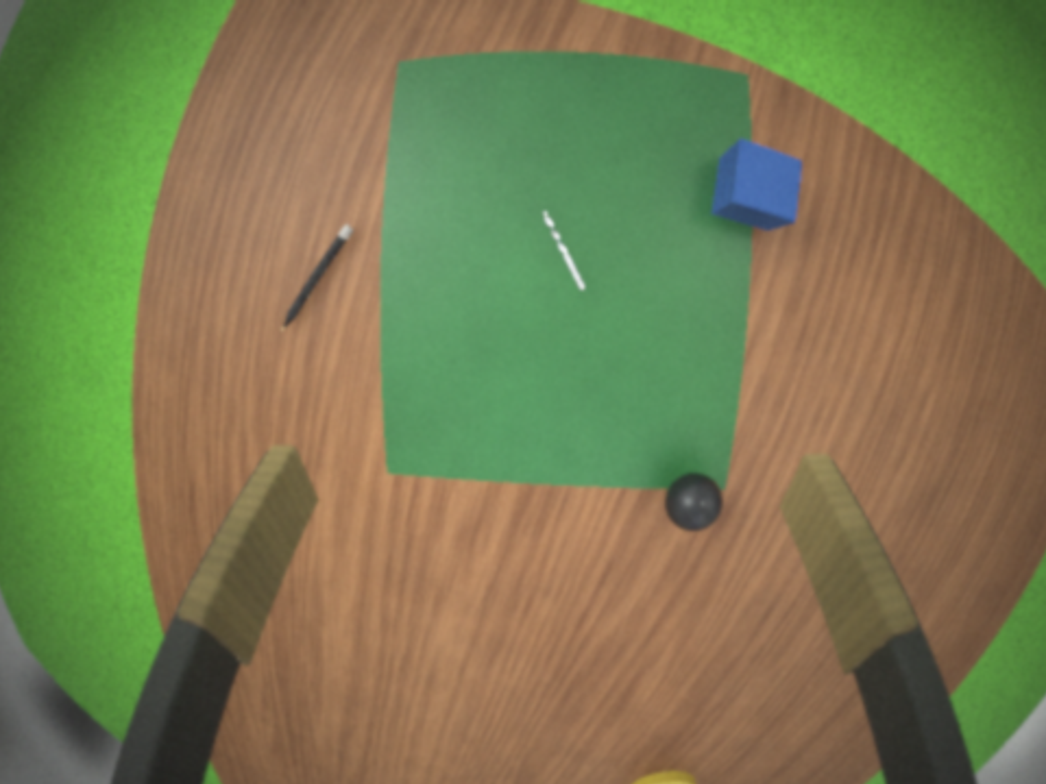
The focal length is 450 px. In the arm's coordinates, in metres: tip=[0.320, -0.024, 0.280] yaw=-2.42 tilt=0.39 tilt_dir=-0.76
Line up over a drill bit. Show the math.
Drill bit: pixel (565, 253)
Going straight down, the gripper lands at: (563, 351)
Offset right in the picture ≈ 0.000 m
Offset up in the picture ≈ 0.067 m
Picture right, in the arm's axes = (cos(yaw), sin(yaw)) = (cos(-2.42), sin(-2.42)) = (-0.751, -0.661)
Picture up, in the arm's axes = (-sin(yaw), cos(yaw)) = (0.661, -0.751)
Move = offset right · picture right + offset up · picture up = 0.000 · (-0.751, -0.661) + 0.067 · (0.661, -0.751) = (0.044, -0.050) m
Target = tip + move = (0.320, -0.024) + (0.044, -0.050) = (0.364, -0.074) m
Length of the move = √(0.044² + (-0.050)²) = 0.067 m
Already lined up (within 0.02 m)? 0.067 ≥ 0.02, so no
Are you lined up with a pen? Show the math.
Pen: pixel (317, 273)
Going straight down, the gripper lands at: (563, 351)
Offset right in the picture ≈ -0.182 m
Offset up in the picture ≈ 0.060 m
Picture right, in the arm's axes = (cos(yaw), sin(yaw)) = (cos(-2.42), sin(-2.42)) = (-0.751, -0.661)
Picture up, in the arm's axes = (-sin(yaw), cos(yaw)) = (0.661, -0.751)
Move = offset right · picture right + offset up · picture up = -0.182 · (-0.751, -0.661) + 0.060 · (0.661, -0.751) = (0.176, 0.075) m
Target = tip + move = (0.320, -0.024) + (0.176, 0.075) = (0.496, 0.051) m
Length of the move = √(0.176² + 0.075²) = 0.191 m
Lined up (within 0.02 m)? 0.191 ≥ 0.02, so no
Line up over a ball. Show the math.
Ball: pixel (694, 501)
Going straight down, the gripper lands at: (563, 351)
Offset right in the picture ≈ 0.090 m
Offset up in the picture ≈ -0.093 m
Picture right, in the arm's axes = (cos(yaw), sin(yaw)) = (cos(-2.42), sin(-2.42)) = (-0.751, -0.661)
Picture up, in the arm's axes = (-sin(yaw), cos(yaw)) = (0.661, -0.751)
Move = offset right · picture right + offset up · picture up = 0.090 · (-0.751, -0.661) + (-0.093) · (0.661, -0.751) = (-0.129, 0.010) m
Target = tip + move = (0.320, -0.024) + (-0.129, 0.010) = (0.191, -0.014) m
Length of the move = √((-0.129)² + 0.010²) = 0.129 m
Already lined up (within 0.02 m)? 0.129 ≥ 0.02, so no
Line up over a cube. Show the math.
Cube: pixel (757, 186)
Going straight down, the gripper lands at: (563, 351)
Offset right in the picture ≈ 0.117 m
Offset up in the picture ≈ 0.114 m
Picture right, in the arm's axes = (cos(yaw), sin(yaw)) = (cos(-2.42), sin(-2.42)) = (-0.751, -0.661)
Picture up, in the arm's axes = (-sin(yaw), cos(yaw)) = (0.661, -0.751)
Move = offset right · picture right + offset up · picture up = 0.117 · (-0.751, -0.661) + 0.114 · (0.661, -0.751) = (-0.013, -0.163) m
Target = tip + move = (0.320, -0.024) + (-0.013, -0.163) = (0.307, -0.187) m
Length of the move = √((-0.013)² + (-0.163)²) = 0.164 m
Already lined up (within 0.02 m)? 0.164 ≥ 0.02, so no
